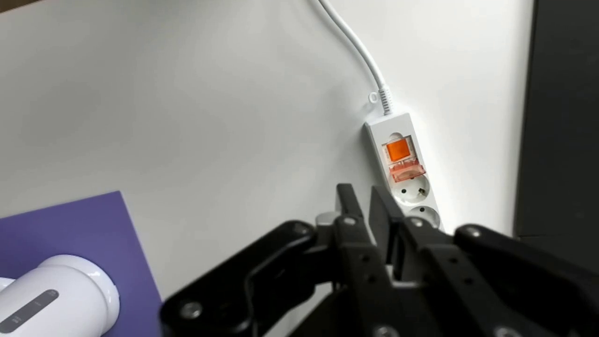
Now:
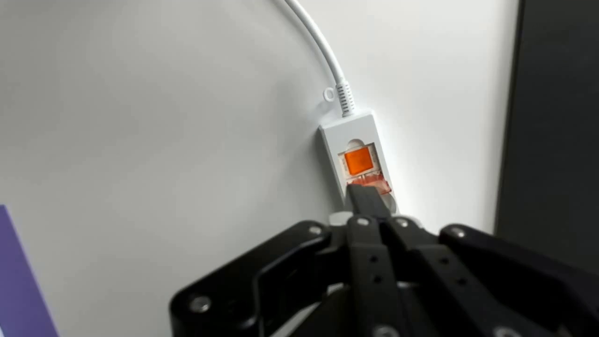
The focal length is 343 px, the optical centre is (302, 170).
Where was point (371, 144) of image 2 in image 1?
[408, 136]
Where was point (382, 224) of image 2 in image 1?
on the gripper
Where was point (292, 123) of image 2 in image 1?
[342, 121]
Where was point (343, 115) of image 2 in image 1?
[385, 113]
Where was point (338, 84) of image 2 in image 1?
[380, 89]
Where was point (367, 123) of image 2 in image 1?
[405, 119]
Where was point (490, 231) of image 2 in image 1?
[512, 207]
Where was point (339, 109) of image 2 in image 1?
[382, 109]
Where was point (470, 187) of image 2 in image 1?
[493, 170]
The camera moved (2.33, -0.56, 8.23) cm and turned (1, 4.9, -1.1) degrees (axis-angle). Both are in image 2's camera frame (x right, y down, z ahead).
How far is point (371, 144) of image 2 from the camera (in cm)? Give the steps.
Match in image 1: (408, 136)
Lens distortion: small
Without the rotation = (408, 136) rotated by (-1, -4.9, 1.1) degrees = (377, 144)
Shift in x = 377 - 371 = 6 px, too small to triangulate
Depth: about 30.8 cm
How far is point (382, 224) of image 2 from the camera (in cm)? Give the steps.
Match in image 1: it moves with the camera, so can't triangulate
Depth: about 12.9 cm
